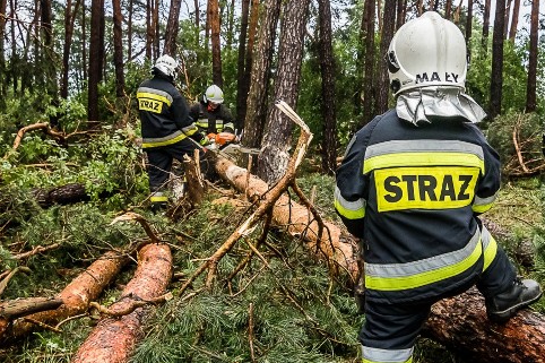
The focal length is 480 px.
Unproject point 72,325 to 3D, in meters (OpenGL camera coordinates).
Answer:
(-1.30, -0.96, -3.40)

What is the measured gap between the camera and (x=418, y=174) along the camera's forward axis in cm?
205

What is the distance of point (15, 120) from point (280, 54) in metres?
3.47

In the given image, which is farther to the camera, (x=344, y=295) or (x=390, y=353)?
(x=344, y=295)

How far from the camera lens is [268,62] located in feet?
24.9

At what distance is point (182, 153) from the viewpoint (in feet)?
21.6

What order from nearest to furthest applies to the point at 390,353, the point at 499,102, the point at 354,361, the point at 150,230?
the point at 390,353 → the point at 354,361 → the point at 150,230 → the point at 499,102

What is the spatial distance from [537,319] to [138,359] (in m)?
2.08

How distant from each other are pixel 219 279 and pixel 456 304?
166 centimetres

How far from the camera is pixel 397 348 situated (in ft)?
6.87

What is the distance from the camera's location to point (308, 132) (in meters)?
2.74

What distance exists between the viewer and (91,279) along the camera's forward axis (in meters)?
3.82

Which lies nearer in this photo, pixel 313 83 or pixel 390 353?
pixel 390 353

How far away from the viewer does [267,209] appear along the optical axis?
291 centimetres

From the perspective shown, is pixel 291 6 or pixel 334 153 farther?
pixel 334 153

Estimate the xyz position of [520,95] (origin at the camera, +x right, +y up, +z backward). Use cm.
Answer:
(888, 310, -1605)

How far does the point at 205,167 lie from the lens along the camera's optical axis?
7.27 metres

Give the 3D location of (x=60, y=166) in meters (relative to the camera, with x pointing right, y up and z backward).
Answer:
(-2.49, 0.16, -6.23)

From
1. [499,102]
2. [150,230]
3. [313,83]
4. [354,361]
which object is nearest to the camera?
[354,361]

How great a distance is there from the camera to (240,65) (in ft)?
49.7

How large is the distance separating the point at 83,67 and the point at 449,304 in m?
29.1

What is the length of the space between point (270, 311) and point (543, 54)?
62.5 ft

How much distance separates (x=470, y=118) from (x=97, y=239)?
11.6 ft
